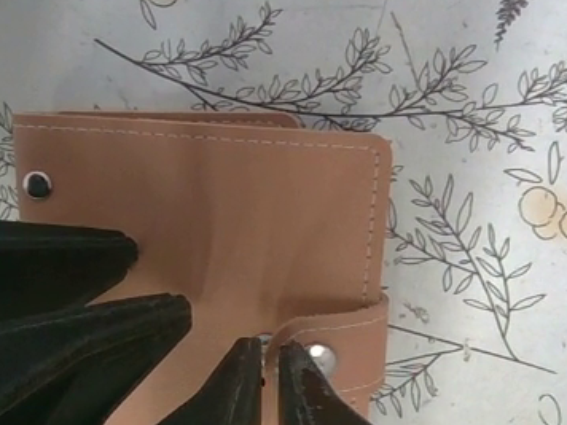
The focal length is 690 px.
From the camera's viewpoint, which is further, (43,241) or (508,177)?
(508,177)

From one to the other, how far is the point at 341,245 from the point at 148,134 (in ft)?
0.165

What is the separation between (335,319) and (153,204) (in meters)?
0.050

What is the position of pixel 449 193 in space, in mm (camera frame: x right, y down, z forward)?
(40, -4, 167)

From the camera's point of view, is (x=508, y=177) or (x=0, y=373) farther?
(x=508, y=177)

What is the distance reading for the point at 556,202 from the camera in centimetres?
16.5

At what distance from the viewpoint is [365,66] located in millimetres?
163

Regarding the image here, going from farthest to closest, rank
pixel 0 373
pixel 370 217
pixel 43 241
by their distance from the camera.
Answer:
pixel 370 217 → pixel 43 241 → pixel 0 373

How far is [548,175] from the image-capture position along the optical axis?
0.164 metres

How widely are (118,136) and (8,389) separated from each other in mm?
75

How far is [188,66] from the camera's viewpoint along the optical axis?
166 millimetres

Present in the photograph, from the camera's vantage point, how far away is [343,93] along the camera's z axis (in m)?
0.164

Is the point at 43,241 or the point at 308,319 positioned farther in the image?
the point at 308,319

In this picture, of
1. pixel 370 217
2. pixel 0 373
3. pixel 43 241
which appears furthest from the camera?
pixel 370 217

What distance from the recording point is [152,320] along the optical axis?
0.135 m

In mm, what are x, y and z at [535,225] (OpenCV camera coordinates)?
(61, 3, 167)

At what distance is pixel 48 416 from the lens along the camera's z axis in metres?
0.118

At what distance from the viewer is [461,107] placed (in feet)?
0.535

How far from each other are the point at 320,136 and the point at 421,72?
29mm

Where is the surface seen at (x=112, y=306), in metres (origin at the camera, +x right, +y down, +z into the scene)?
(-0.032, 0.018, 0.128)

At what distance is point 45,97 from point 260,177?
58 mm

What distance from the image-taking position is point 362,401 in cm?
16.8
